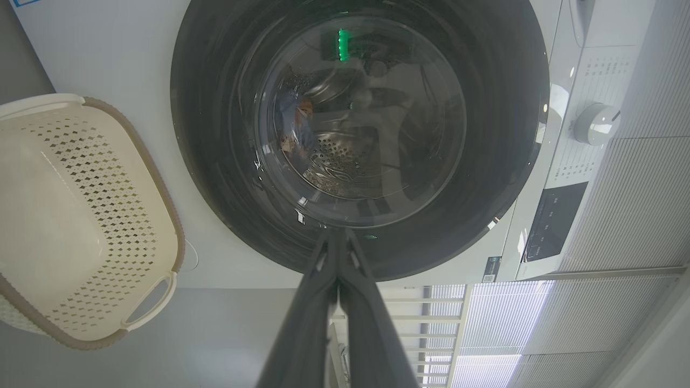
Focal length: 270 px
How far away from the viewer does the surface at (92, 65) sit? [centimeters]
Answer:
34.2cm
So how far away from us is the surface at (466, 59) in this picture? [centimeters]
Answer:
29.7cm
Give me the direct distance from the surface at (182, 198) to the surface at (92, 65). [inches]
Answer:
8.7in
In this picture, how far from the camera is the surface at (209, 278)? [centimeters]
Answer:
52.6cm
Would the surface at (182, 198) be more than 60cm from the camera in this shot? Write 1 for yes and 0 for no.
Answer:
0
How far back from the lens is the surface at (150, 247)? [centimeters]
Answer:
43.9cm
